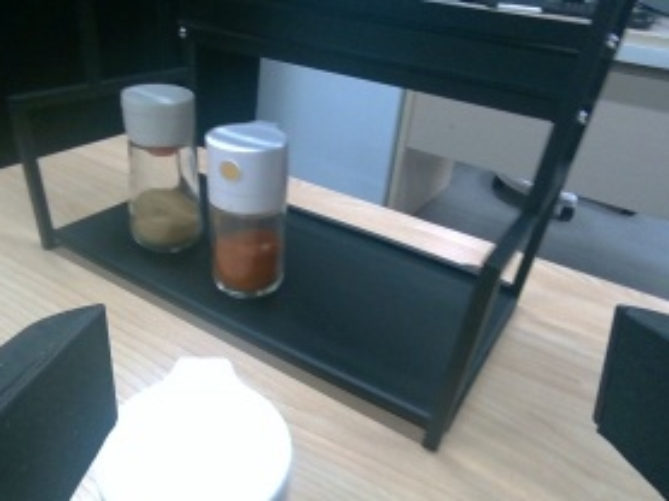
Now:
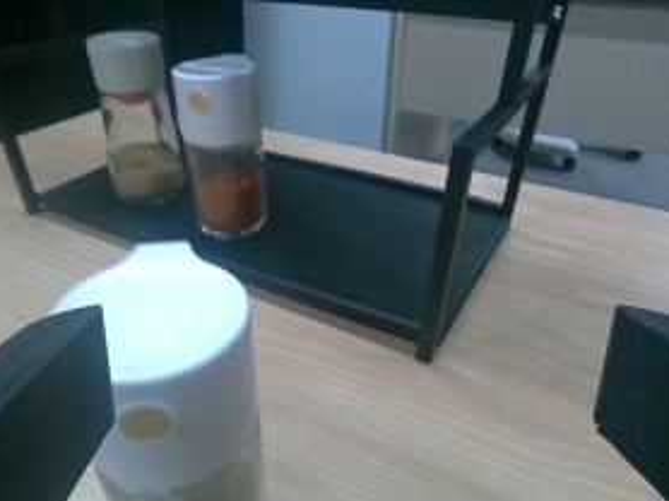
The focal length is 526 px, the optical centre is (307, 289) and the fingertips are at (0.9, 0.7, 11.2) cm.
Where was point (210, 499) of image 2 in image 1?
out of view
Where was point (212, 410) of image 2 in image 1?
out of view
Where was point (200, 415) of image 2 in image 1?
out of view
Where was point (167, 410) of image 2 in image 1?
out of view
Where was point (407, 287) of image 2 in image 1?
[421, 373]
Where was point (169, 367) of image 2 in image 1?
out of view
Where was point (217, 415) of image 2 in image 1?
out of view
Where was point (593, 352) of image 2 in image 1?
[591, 452]
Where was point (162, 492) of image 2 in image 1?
out of view
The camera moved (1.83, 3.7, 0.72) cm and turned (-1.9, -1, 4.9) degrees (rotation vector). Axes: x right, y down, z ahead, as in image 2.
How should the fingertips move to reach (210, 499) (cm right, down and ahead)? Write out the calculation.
Match in image 1: out of view, so can't triangulate
Depth by eye ≈ 16.1 cm
Right of the camera = (x − centre x) × depth / focal length = (210 − 307) × 16.1 / 526 = -3.0 cm
Down from the camera = (y − centre y) × depth / focal length = (499 − 289) × 16.1 / 526 = 6.4 cm
From the fingertips = (right, down, depth) − fingertips = (-3.0, 6.4, 16.1) − (0.9, 0.7, 11.2) = (-3.9, 5.7, 4.9) cm
Between the fingers? no
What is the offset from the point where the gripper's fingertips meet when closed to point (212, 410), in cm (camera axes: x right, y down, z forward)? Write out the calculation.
Match in image 1: out of view, so can't triangulate
Depth by eye ≈ 13.9 cm
Right of the camera = (x − centre x) × depth / focal length = (212 − 307) × 13.9 / 526 = -2.5 cm
Down from the camera = (y − centre y) × depth / focal length = (410 − 289) × 13.9 / 526 = 3.2 cm
From the fingertips = (right, down, depth) − fingertips = (-2.5, 3.2, 13.9) − (0.9, 0.7, 11.2) = (-3.4, 2.5, 2.7) cm
Between the fingers? no
